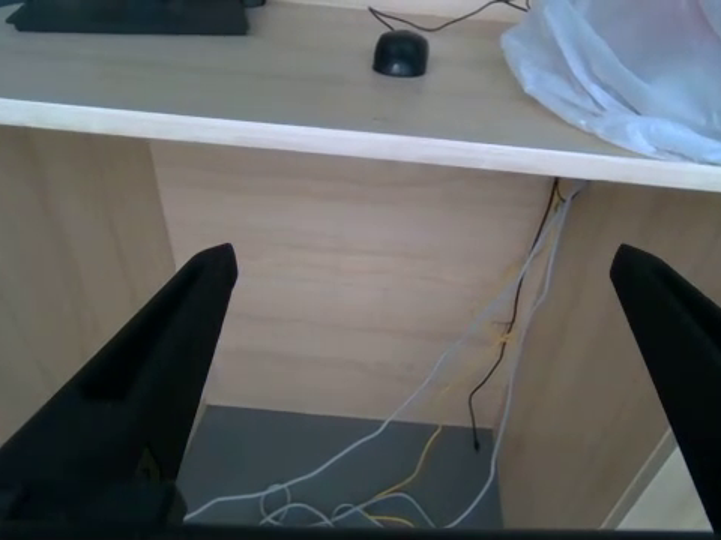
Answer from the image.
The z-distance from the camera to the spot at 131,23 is fifty-two centimetres.
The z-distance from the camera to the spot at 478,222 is eighty-three centimetres.
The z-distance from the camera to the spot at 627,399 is fifty-seven centimetres.
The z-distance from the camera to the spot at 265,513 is one hundred four centimetres.
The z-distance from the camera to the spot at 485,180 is seventy-nine centimetres.
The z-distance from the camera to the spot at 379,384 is one hundred twelve centimetres.
